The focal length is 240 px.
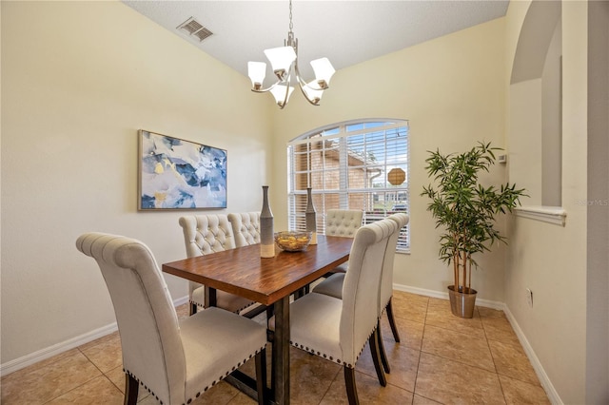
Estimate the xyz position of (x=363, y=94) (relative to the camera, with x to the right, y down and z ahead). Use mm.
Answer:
(823, -1495, 3322)

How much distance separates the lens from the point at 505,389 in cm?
146

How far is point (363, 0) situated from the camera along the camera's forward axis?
227 cm

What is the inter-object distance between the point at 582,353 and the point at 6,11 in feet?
13.0

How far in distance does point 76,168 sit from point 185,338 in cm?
182

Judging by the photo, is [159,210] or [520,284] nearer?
[520,284]

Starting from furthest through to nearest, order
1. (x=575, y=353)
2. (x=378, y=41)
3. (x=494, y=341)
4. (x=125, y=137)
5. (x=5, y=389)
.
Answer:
(x=378, y=41), (x=125, y=137), (x=494, y=341), (x=5, y=389), (x=575, y=353)

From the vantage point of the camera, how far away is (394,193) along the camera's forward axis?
10.5ft

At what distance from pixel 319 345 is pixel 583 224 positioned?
136 cm

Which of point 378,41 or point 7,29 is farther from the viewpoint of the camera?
point 378,41

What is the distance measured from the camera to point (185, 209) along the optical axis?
2777mm

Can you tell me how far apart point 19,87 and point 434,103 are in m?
3.80

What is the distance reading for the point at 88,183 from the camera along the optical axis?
2.06m

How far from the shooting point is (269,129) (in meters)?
4.09

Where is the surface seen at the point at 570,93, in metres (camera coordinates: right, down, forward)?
(1.35, -0.55, 1.22)

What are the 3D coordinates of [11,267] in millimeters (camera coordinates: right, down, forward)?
(-2085, 465, 1711)

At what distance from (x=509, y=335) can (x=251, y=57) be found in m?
4.03

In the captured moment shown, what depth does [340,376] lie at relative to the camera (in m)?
1.59

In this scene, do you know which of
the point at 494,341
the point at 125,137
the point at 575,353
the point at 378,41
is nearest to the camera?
the point at 575,353

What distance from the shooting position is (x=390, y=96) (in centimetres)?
315

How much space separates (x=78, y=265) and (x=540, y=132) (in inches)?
165

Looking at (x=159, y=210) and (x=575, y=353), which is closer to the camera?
(x=575, y=353)

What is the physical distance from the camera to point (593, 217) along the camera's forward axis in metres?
1.05
